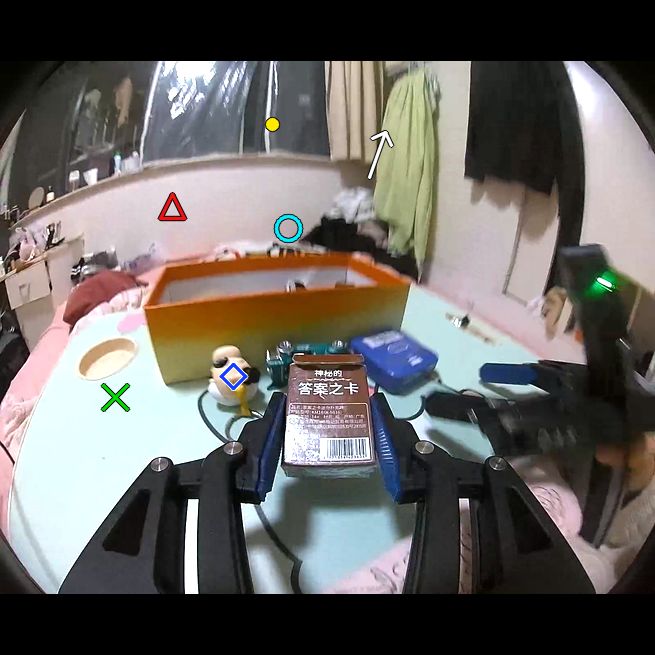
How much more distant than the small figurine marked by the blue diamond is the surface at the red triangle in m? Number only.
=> 0.90
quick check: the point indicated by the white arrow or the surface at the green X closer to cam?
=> surface at the green X
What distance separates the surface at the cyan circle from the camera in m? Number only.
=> 1.39
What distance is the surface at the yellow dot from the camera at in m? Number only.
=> 1.05
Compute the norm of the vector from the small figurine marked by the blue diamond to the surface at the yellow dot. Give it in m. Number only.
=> 1.55
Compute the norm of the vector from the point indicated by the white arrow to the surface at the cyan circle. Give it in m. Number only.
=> 0.81
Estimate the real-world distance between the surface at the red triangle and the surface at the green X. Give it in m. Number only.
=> 1.35
